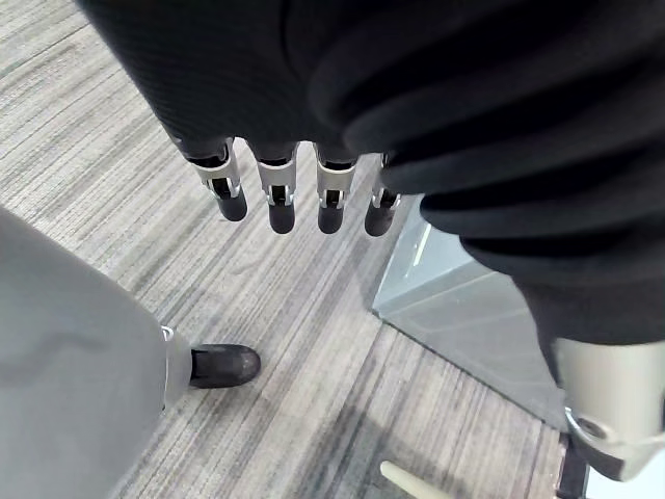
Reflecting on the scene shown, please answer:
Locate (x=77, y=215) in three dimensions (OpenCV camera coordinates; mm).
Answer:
(-449, -74, 538)

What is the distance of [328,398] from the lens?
0.555 meters

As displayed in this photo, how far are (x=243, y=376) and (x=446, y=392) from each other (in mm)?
385

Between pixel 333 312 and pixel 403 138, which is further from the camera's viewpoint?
pixel 333 312

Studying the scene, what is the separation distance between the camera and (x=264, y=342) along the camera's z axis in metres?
0.554

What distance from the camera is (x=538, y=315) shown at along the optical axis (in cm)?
12.4

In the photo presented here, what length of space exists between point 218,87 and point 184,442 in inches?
21.99

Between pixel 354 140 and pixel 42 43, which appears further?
pixel 42 43

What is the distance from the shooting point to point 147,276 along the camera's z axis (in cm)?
53.4

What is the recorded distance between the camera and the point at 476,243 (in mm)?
88

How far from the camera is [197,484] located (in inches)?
18.68

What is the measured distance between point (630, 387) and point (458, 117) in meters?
0.135

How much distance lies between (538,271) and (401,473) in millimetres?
592

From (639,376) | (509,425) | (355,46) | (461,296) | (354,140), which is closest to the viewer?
(355,46)

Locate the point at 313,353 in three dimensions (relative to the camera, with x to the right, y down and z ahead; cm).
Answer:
(-5.0, 17.2, 57.0)

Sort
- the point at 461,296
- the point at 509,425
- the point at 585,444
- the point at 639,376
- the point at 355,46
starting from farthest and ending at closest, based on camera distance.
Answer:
the point at 509,425, the point at 461,296, the point at 585,444, the point at 639,376, the point at 355,46

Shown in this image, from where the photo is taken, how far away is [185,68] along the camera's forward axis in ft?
0.252

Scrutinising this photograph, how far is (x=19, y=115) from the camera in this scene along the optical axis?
0.563m

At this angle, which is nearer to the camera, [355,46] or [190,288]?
[355,46]

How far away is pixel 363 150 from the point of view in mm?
88

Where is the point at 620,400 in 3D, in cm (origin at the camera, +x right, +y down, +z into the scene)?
(11.7, 5.9, 13.1)

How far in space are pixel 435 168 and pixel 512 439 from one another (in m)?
0.742

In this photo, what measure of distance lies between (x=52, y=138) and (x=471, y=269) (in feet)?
2.443
